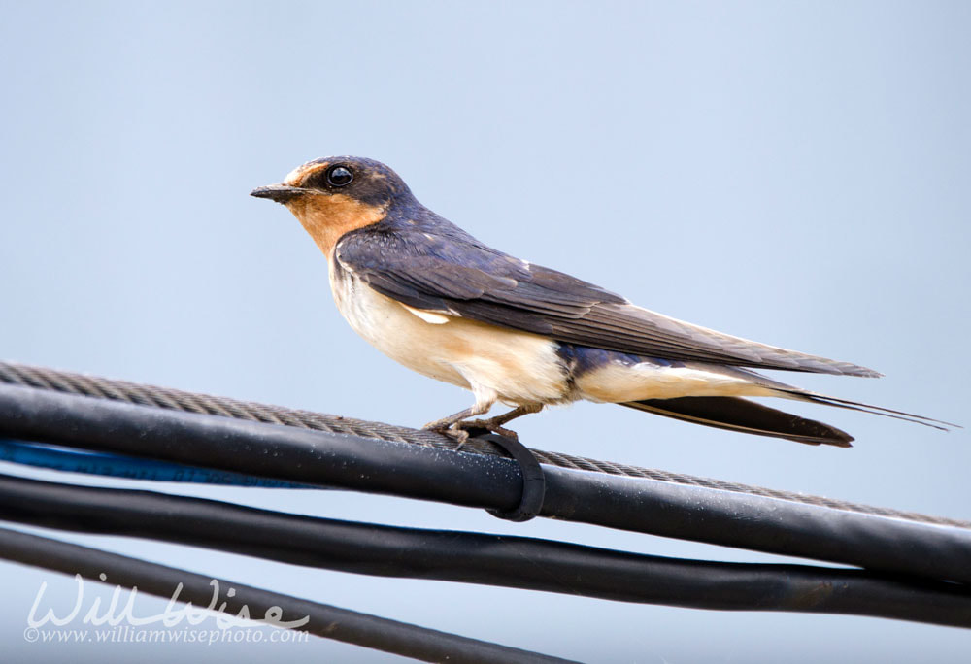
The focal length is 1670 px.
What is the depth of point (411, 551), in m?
0.29
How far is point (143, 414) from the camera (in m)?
0.27
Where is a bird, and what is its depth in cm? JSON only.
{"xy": [532, 321], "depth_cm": 40.3}
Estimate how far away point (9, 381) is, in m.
0.26
